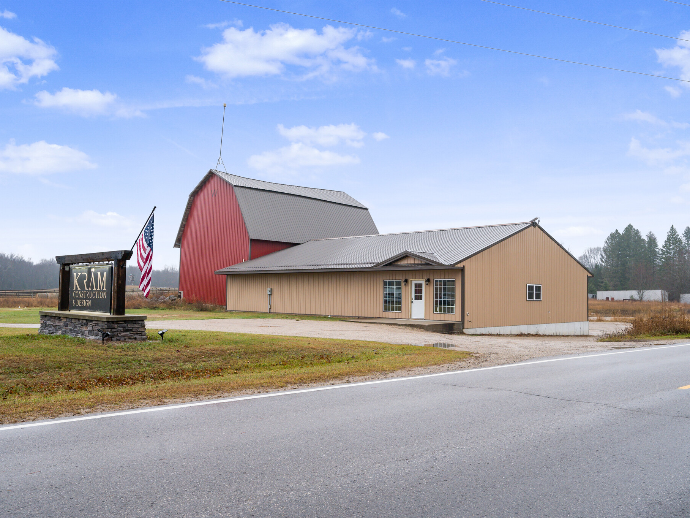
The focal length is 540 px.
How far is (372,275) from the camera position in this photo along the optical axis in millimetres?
26204

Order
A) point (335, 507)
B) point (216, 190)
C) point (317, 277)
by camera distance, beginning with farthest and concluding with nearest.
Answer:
point (216, 190) > point (317, 277) > point (335, 507)

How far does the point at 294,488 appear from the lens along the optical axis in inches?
158

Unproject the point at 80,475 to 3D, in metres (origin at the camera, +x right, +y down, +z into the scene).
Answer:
(-2.10, 1.72, 4.29)

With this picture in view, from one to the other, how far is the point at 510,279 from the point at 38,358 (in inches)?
791

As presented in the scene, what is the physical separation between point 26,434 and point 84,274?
28.8ft

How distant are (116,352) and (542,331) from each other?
2140 cm

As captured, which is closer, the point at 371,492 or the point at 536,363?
the point at 371,492

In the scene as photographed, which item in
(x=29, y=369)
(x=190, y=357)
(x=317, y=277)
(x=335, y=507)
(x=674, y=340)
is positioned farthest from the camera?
(x=317, y=277)

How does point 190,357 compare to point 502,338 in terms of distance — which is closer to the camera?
point 190,357

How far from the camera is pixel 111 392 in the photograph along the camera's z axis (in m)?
8.18

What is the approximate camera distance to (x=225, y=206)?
3774 centimetres

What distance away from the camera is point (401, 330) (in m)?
20.9

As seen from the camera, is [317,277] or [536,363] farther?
[317,277]

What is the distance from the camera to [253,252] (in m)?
35.3

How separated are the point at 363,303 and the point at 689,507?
22.7 meters

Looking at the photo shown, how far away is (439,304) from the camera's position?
23457mm

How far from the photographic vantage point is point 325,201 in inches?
1662

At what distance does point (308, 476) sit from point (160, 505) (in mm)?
1128

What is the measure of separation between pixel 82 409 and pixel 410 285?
18858mm

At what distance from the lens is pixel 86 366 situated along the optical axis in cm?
1000

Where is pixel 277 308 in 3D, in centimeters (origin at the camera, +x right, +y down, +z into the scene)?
(-380, 280, 3062)

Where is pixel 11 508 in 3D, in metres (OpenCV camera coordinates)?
(-2.25, 1.68, 3.65)
